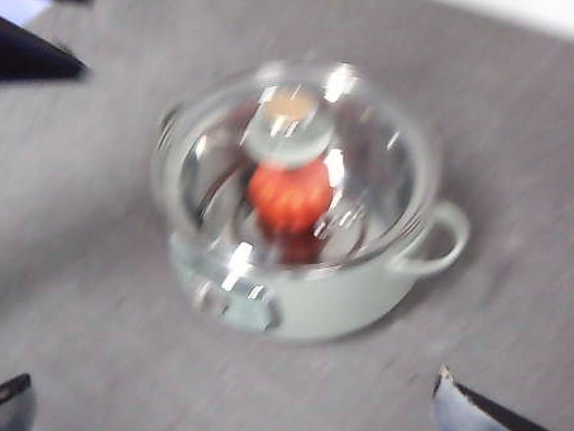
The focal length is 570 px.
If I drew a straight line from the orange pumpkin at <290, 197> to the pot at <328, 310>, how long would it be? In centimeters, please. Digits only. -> 11.0
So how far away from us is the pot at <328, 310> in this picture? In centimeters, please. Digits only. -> 47.1
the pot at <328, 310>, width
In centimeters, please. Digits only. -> 24.0
